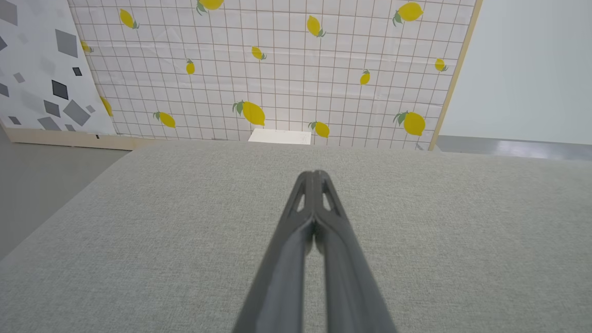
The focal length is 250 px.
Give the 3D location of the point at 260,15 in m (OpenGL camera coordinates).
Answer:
(-0.103, 0.444, -0.735)

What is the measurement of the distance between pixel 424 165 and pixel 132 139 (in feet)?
3.495

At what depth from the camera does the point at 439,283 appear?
0.701 ft

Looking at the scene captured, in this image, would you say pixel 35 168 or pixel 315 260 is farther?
pixel 35 168

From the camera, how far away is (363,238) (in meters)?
0.254

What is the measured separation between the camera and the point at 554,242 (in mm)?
248

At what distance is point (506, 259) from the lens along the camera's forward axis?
232 millimetres

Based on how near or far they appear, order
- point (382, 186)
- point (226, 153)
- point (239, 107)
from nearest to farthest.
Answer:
point (382, 186), point (226, 153), point (239, 107)

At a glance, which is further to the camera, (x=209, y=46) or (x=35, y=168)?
(x=35, y=168)

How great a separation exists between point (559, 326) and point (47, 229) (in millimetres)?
491

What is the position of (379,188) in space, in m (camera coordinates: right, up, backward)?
(0.107, -0.028, -0.321)

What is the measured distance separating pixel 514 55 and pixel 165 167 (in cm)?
118.4

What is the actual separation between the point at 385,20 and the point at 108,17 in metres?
0.841

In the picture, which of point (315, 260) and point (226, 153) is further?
point (226, 153)

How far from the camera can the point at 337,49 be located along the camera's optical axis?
2.519 ft

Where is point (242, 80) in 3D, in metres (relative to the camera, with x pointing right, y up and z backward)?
(-0.176, 0.289, -0.847)

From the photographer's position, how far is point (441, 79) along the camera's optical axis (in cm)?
78.3

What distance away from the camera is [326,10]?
28.01 inches

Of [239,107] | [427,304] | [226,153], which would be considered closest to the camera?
[427,304]

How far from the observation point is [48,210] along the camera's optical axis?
787mm

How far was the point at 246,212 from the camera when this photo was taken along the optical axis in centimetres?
28.6

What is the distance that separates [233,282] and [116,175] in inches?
10.57

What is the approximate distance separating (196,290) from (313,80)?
739 millimetres
